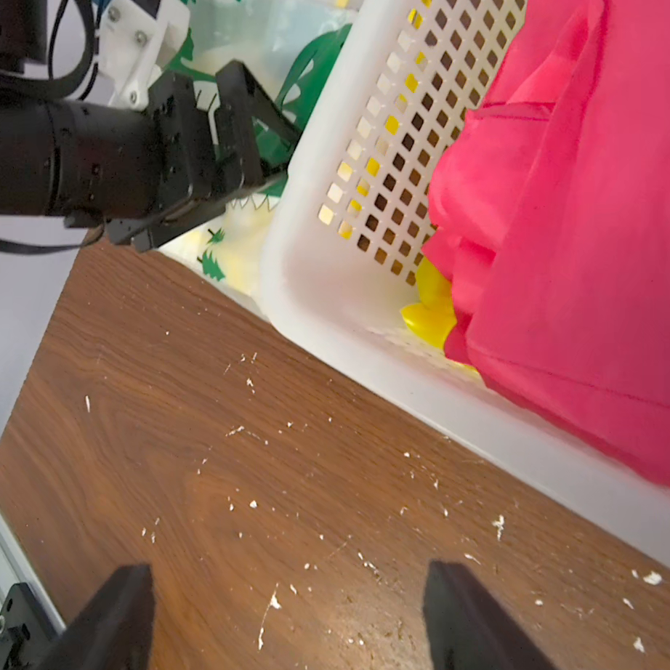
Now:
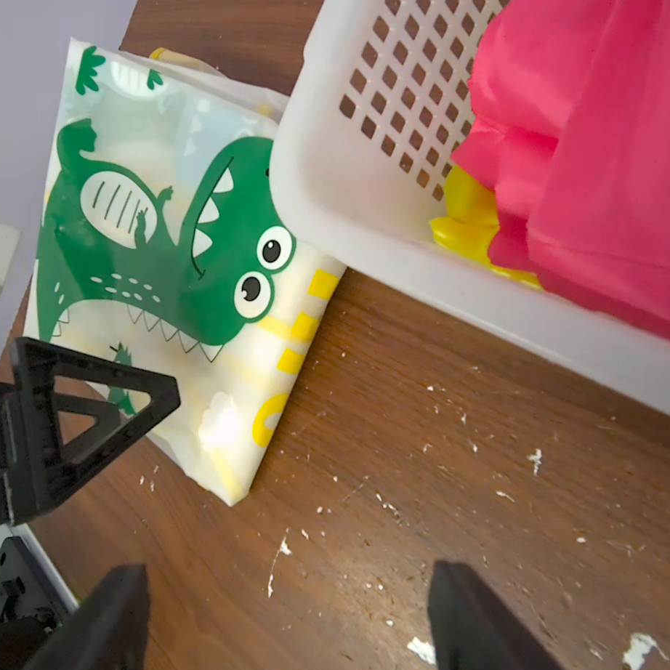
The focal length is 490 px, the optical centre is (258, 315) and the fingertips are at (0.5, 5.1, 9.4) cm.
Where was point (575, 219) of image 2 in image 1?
[504, 333]
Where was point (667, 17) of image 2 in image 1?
[580, 166]
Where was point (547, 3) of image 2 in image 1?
[487, 144]
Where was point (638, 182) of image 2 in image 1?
[554, 306]
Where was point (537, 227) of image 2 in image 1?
[473, 338]
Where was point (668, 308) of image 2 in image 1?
[575, 414]
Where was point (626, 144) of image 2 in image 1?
[543, 273]
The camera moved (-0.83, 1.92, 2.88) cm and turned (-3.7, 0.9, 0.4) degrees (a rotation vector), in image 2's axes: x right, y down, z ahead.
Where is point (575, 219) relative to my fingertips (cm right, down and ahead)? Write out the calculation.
In image 1: (504, 333)
Lens distortion: small, but non-square pixels can throw off triangulation
Depth ≈ 13.6 cm
Right of the camera ≈ 8.8 cm
Down from the camera ≈ -2.5 cm
From the fingertips = (right, down, depth) - fingertips = (8.8, -2.5, 13.6) - (0.5, 5.1, 9.4) = (8.3, -7.6, 4.2) cm
Would closing now pinch that exact spot? no
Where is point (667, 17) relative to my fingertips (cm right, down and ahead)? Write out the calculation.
In image 1: (580, 166)
Lens distortion: small
Without the rotation = (580, 166) rotated by (3.7, -0.9, -0.4) degrees = (575, 130)
Parallax in y = 130 - 17 = 113 px
Pixels from centre = 130 - 315 = -185 px
Depth = (focal length * move down - pixels from centre * move ahead) / parallax = (490 * 1.92 - (-185) * 2.88) / 113 = (940.8 - (-532.8)) / 113 = 1473.6 / 113 = 13.0 cm
Right of the camera ≈ 10.9 cm
Down from the camera ≈ -7.4 cm
From the fingertips = (right, down, depth) - fingertips = (10.9, -7.4, 13.0) - (0.5, 5.1, 9.4) = (10.4, -12.5, 3.6) cm
Would closing now pinch that exact spot? no
